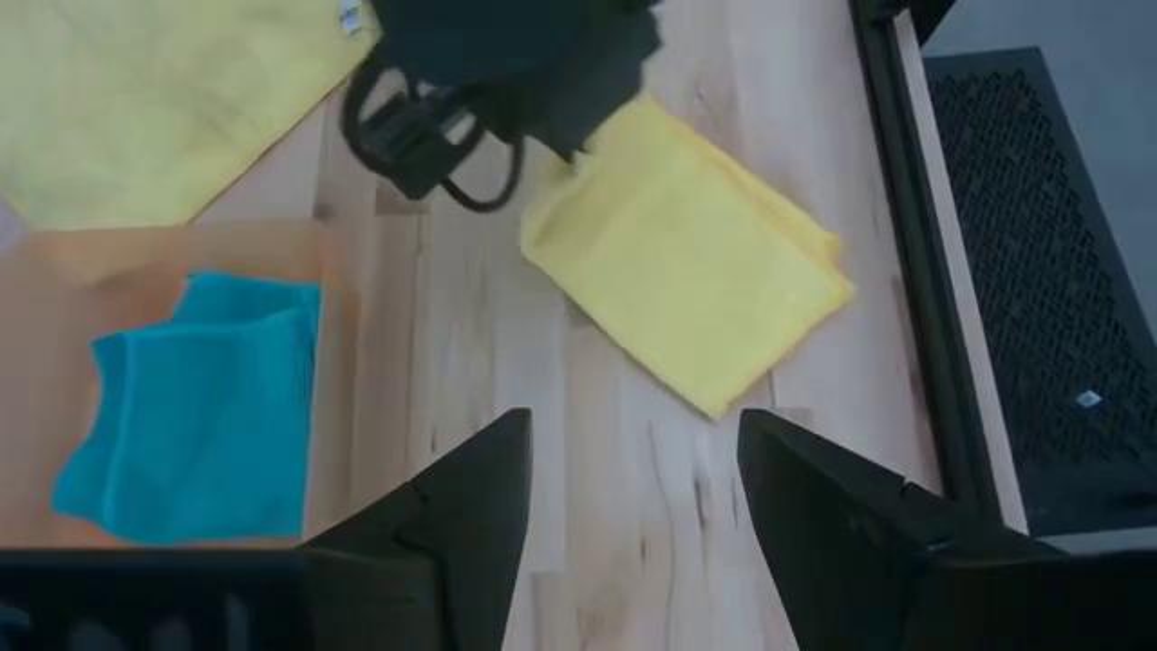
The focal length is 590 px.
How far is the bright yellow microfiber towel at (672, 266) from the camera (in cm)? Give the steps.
True size ≈ 15.3 cm
Edge pixels: (612, 339), (750, 173)
Size in the image = sqrt((750 - 612)^2 + (339 - 173)^2) = 216 px
Distance from the camera = focal length * true size / size in the image = 590 * 15.3 / 216 = 41.8 cm
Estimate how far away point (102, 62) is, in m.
0.442
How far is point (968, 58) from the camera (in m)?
0.765
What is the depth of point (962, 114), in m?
0.740
